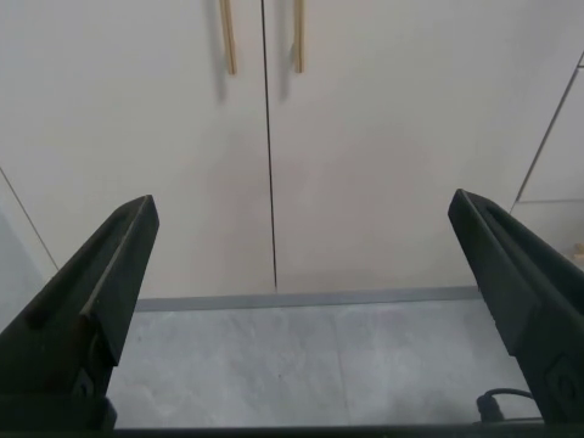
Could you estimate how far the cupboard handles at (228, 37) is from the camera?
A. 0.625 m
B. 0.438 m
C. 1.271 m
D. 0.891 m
B
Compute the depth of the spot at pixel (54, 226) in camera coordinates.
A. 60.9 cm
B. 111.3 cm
A
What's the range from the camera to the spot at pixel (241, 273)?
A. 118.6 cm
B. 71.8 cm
B
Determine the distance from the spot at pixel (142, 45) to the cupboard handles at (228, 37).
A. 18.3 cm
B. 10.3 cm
B
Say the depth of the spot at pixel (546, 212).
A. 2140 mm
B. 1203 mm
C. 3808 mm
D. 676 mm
D
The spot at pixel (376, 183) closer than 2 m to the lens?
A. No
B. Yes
B
